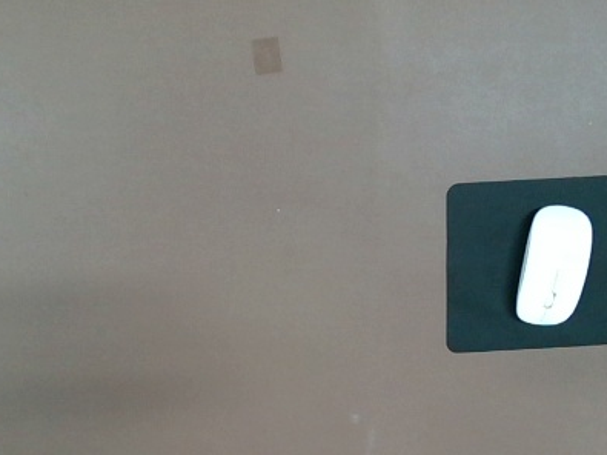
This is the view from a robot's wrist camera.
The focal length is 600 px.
**Question:** teleop here, will the white oval mouse seen at <553, 265> fit between the pads at 0.033 m open? Yes or no?
**Answer:** No.

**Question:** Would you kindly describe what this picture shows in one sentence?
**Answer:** A white computer mouse rests on a dark mouse pad at the right side of a mostly bare brown surface.

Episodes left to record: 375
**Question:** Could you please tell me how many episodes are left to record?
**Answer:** There are 375 episodes left to record.

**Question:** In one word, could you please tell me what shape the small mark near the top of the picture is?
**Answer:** Rectangular

**Question:** Along the viewing direction, how far away is the white oval mouse seen at <553, 265>? Answer in a sentence.
**Answer:** The white oval mouse seen at <553, 265> sits 0.542 m from the camera.

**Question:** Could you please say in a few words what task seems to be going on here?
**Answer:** No clear task is visible.

